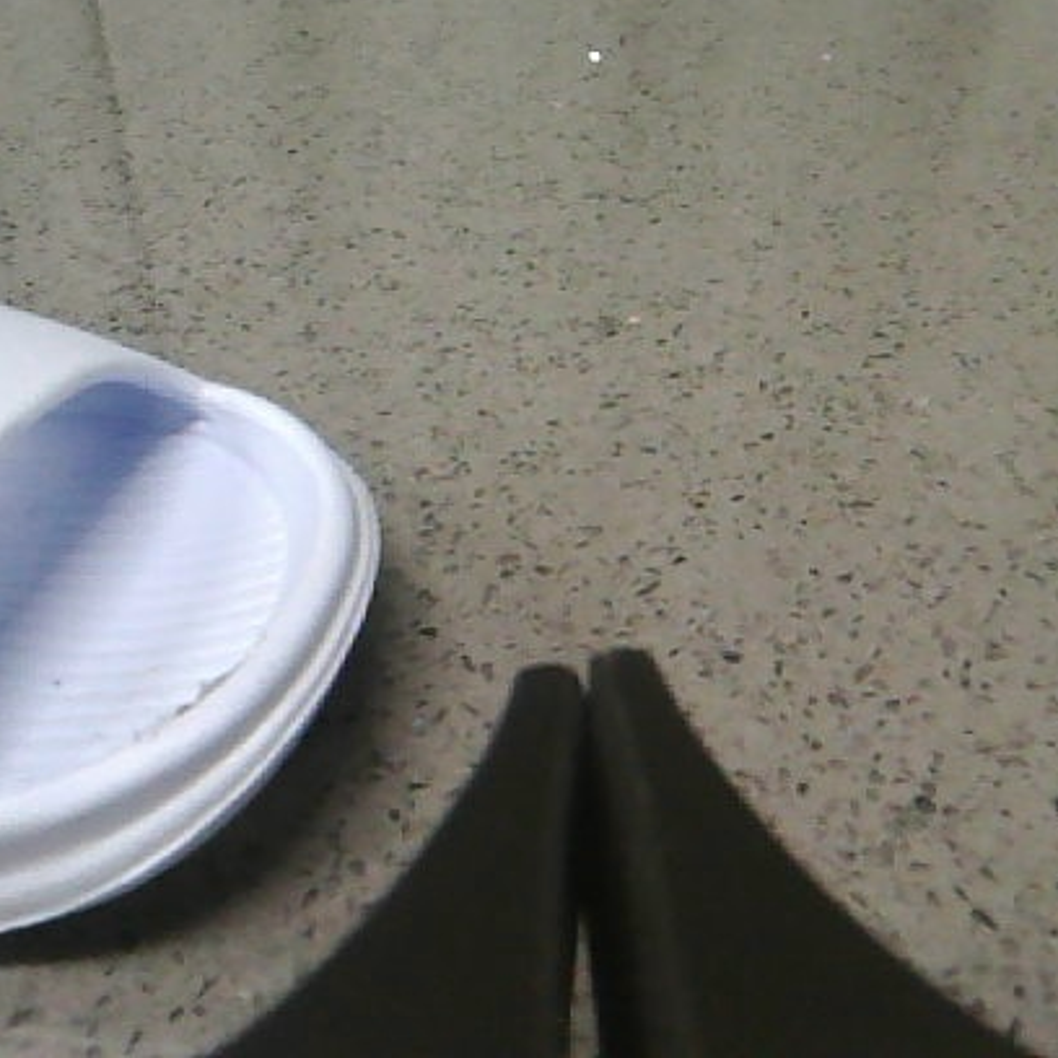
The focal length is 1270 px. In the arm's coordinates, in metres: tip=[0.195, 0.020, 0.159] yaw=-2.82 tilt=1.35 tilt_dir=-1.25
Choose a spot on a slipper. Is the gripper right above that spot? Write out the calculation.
Slipper: pixel (6, 641)
Going straight down, the gripper lands at: (602, 1044)
Gap right in the image ≈ -0.073 m
Gap up in the image ≈ 0.040 m
Image right, in the arm's axes = (cos(yaw), sin(yaw)) = (cos(-2.82), sin(-2.82)) = (-0.949, -0.316)
Image up, in the arm's axes = (-sin(yaw), cos(yaw)) = (0.316, -0.949)
Move = gap right × image right + gap up × image up = -0.073 × (-0.949, -0.316) + 0.040 × (0.316, -0.949) = (0.082, -0.015) m
Target = tip + move = (0.195, 0.020) + (0.082, -0.015) = (0.277, 0.005) m
Distance to move = √(0.082² + (-0.015)²) = 0.083 m
Lined up (within 0.02 m)? 0.083 ≥ 0.02, so no
